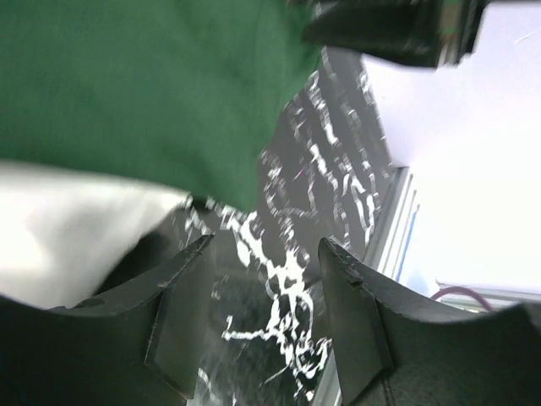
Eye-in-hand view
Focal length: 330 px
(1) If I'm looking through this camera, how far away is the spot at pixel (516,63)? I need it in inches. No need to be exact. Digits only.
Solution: 14
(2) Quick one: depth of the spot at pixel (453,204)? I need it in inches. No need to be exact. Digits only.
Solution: 20
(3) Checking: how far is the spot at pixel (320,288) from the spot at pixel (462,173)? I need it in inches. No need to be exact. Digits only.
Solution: 13
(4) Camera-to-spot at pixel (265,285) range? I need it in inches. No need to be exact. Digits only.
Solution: 8
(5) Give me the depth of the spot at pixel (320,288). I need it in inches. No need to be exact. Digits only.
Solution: 11
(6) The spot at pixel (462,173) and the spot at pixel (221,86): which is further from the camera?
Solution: spot at pixel (462,173)
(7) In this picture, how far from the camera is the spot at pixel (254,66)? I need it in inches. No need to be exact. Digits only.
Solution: 7
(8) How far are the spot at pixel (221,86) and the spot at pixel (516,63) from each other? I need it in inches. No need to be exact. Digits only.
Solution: 14
